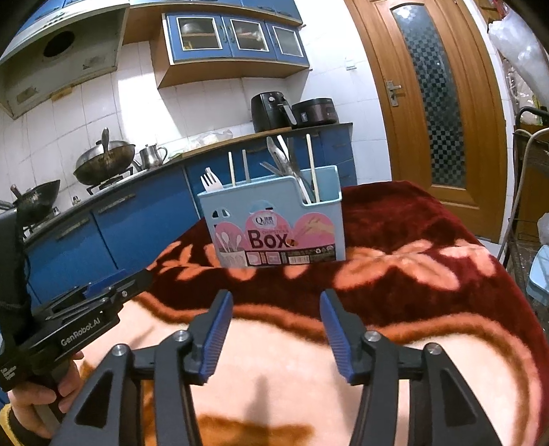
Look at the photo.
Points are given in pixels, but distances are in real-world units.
Measured point to point, the point at [142, 314] and the point at [254, 423] are 22cm apart.
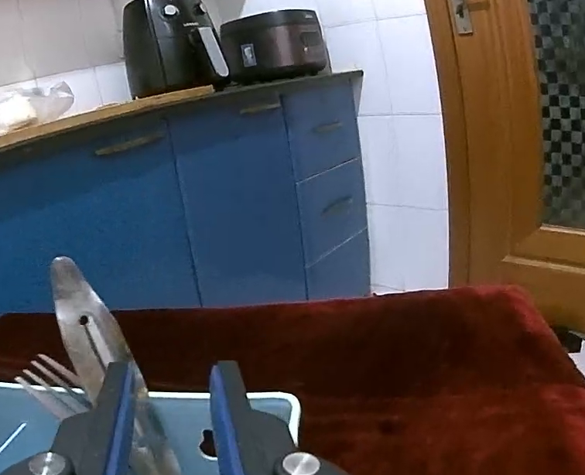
Measured point to point, the point at [460, 372] and the point at [453, 144] are 115cm apart.
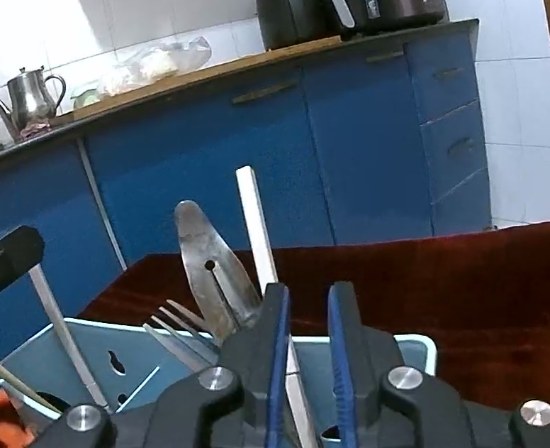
Measured point to point, the point at [400, 209] and the point at [526, 341] are 93cm apart.
